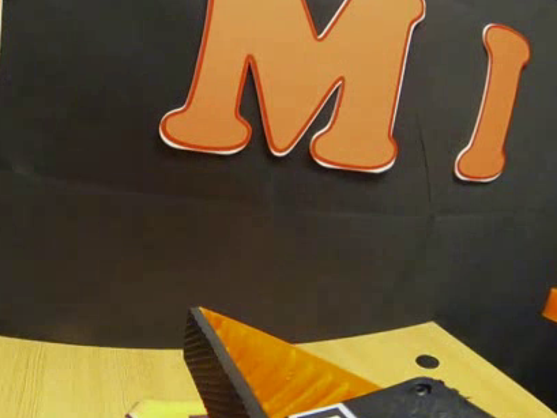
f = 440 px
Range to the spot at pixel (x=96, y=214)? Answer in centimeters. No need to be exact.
57 centimeters
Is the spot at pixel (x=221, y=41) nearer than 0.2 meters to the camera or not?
no
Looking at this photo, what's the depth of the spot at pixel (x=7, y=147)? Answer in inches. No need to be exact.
19 inches
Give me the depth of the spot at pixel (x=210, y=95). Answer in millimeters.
529 millimeters
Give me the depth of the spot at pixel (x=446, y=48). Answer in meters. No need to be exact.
0.64 meters
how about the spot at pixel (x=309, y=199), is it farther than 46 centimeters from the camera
yes
